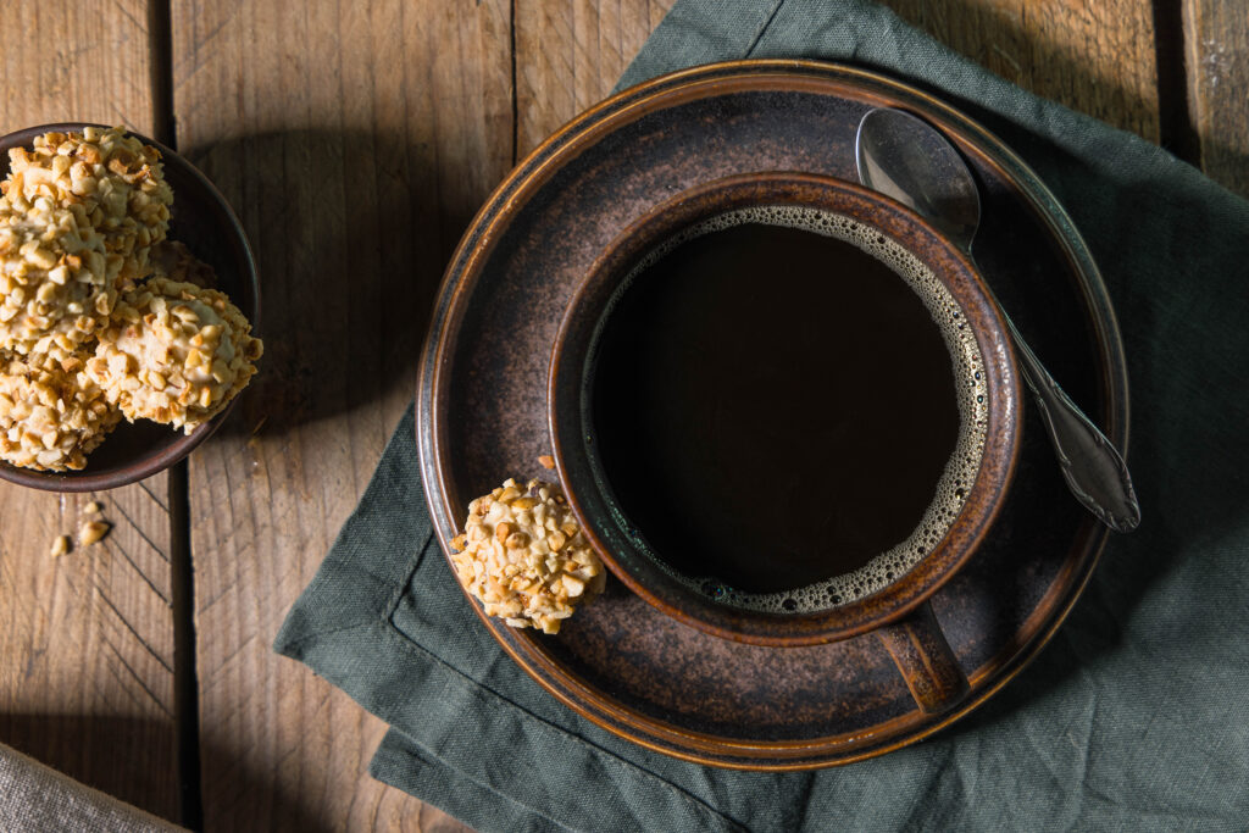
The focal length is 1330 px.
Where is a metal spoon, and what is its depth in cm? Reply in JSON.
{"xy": [955, 216], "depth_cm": 29.3}
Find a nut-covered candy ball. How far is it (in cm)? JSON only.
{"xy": [173, 354], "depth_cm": 27.9}
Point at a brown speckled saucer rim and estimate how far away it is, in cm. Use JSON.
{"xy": [816, 85], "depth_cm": 29.0}
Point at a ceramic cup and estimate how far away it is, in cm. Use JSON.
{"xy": [886, 600], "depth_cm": 26.2}
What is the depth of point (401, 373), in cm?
33.1
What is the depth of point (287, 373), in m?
0.33
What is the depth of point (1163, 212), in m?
0.32
